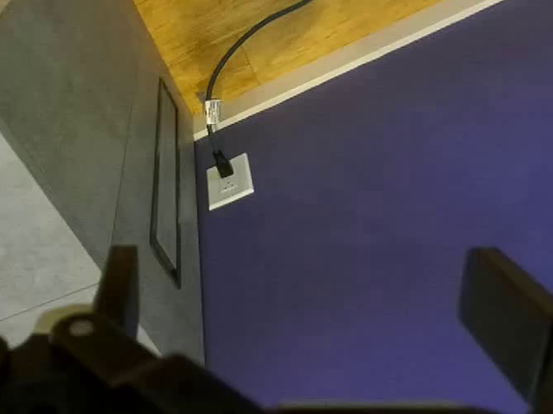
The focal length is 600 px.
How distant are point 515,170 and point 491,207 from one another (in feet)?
0.227

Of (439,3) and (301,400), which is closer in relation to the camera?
(301,400)

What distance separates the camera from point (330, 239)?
0.806 metres

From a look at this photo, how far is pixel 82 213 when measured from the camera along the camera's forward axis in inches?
20.30

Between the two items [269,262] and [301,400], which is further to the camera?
[269,262]

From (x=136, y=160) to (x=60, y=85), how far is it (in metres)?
0.173

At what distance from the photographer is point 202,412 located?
0.085m

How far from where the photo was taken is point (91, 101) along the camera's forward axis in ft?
2.114

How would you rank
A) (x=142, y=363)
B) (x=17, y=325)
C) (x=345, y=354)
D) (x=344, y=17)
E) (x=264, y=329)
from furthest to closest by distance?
(x=344, y=17) → (x=264, y=329) → (x=345, y=354) → (x=17, y=325) → (x=142, y=363)

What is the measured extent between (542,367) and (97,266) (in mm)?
428

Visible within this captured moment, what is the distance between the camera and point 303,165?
96.0 cm

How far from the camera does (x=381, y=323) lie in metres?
0.670

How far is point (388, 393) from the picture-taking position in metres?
0.602

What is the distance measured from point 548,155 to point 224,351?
1.493 ft

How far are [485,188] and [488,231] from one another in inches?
2.95

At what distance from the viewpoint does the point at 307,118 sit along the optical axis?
1.072 m

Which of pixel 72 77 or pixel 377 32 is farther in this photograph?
pixel 377 32

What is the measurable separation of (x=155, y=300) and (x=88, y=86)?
0.251 meters

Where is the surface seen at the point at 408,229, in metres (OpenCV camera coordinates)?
(0.157, 0.027, 0.769)

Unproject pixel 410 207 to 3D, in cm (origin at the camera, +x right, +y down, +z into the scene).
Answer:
(16.7, 0.0, 80.0)

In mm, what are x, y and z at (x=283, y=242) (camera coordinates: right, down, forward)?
(8, 48, 835)

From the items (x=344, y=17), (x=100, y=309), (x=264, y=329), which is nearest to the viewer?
(x=100, y=309)

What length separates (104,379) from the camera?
3.79 inches
